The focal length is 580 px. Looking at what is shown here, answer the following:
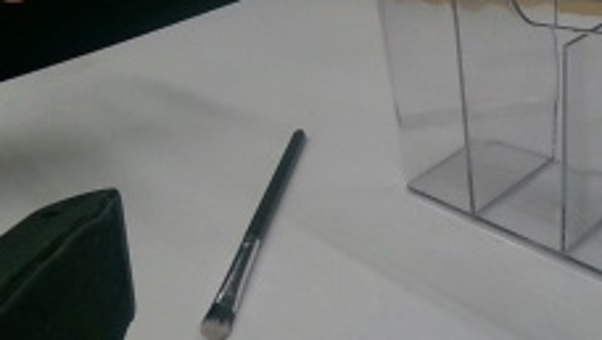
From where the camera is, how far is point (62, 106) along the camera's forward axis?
0.47m

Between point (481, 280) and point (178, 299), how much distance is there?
0.12 metres

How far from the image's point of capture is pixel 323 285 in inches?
8.60

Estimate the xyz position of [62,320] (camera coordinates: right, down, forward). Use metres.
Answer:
(-0.030, 0.019, 0.076)

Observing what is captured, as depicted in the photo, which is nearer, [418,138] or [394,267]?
[394,267]

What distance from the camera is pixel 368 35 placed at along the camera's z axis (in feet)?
1.57

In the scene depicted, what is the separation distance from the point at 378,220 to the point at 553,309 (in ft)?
0.28

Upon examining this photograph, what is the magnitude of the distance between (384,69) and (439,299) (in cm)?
23.4

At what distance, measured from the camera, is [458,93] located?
0.21 metres

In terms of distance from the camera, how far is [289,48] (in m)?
0.49

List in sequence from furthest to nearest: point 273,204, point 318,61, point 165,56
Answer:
point 165,56, point 318,61, point 273,204

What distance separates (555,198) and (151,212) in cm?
19.3

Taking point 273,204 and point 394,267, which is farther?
point 273,204

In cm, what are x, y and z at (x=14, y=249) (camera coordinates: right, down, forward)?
(-3.6, 1.0, 7.6)

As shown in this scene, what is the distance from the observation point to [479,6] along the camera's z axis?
0.18 m

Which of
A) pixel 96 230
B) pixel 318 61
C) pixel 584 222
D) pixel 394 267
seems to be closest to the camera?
pixel 96 230

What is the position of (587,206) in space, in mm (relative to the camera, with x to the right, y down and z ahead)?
(94, 12, 179)

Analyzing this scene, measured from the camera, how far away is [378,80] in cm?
38.6

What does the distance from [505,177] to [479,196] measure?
0.02 m

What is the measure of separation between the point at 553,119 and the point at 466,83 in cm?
3.6

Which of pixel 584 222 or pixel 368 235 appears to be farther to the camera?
pixel 368 235

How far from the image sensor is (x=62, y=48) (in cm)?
91.4

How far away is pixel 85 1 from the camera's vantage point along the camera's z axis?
3.078 feet
